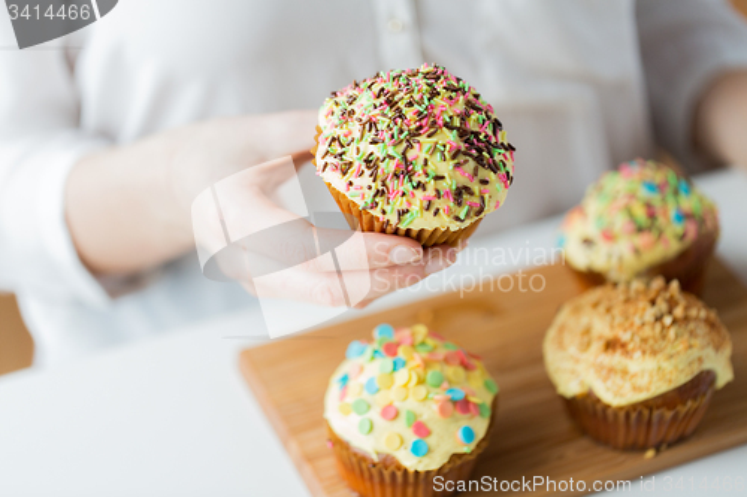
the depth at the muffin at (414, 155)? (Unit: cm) 37.7
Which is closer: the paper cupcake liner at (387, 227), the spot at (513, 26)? paper cupcake liner at (387, 227)
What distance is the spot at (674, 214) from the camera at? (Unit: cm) 50.9
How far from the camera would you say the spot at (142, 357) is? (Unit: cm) 52.5
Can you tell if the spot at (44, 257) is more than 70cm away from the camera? no
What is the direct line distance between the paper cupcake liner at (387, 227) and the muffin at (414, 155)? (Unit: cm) 3.0
